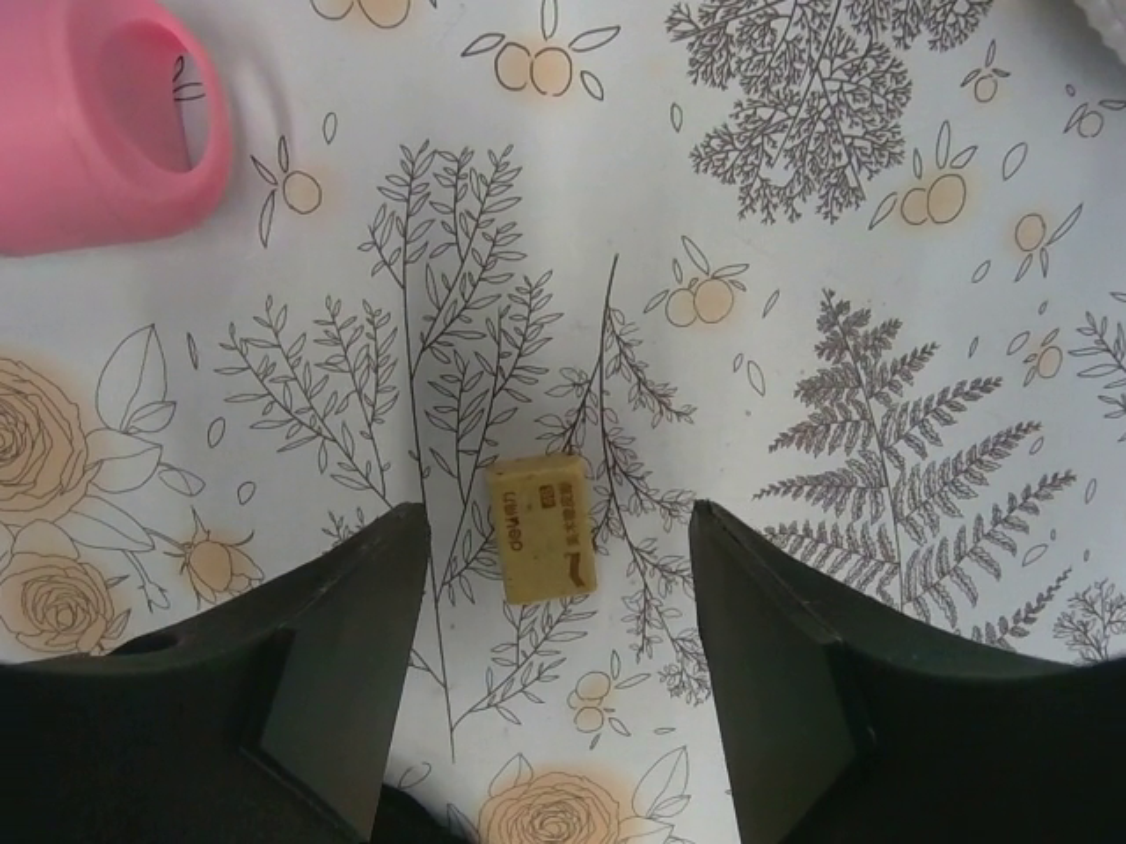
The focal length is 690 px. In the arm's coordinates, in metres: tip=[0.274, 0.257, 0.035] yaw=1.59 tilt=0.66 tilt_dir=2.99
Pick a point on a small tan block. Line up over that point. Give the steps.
Small tan block: pixel (537, 530)
Where the gripper would land: (553, 506)
Gap right in the image ≈ -0.003 m
Gap up in the image ≈ -0.006 m
Image right, in the arm's axes = (cos(yaw), sin(yaw)) = (cos(1.59), sin(1.59)) = (-0.019, 1.000)
Image up, in the arm's axes = (-sin(yaw), cos(yaw)) = (-1.000, -0.019)
Move = gap right × image right + gap up × image up = -0.003 × (-0.019, 1.000) + (-0.006) × (-1.000, -0.019) = (0.006, -0.003) m
Goal = tip + move = (0.274, 0.257) + (0.006, -0.003) = (0.280, 0.254) m
Distance to move = √(0.006² + (-0.003)²) = 0.007 m
Lined up before the move (within 0.02 m)? 0.007 < 0.02, so yes
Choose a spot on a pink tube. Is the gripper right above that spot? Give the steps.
Pink tube: pixel (97, 123)
Where the gripper would land: (553, 506)
Gap right in the image ≈ -0.074 m
Gap up in the image ≈ 0.073 m
Image right, in the arm's axes = (cos(yaw), sin(yaw)) = (cos(1.59), sin(1.59)) = (-0.019, 1.000)
Image up, in the arm's axes = (-sin(yaw), cos(yaw)) = (-1.000, -0.019)
Move = gap right × image right + gap up × image up = -0.074 × (-0.019, 1.000) + 0.073 × (-1.000, -0.019) = (-0.072, -0.075) m
Goal = tip + move = (0.274, 0.257) + (-0.072, -0.075) = (0.202, 0.182) m
Distance to move = √((-0.072)² + (-0.075)²) = 0.104 m
Lined up (within 0.02 m)? 0.104 ≥ 0.02, so no
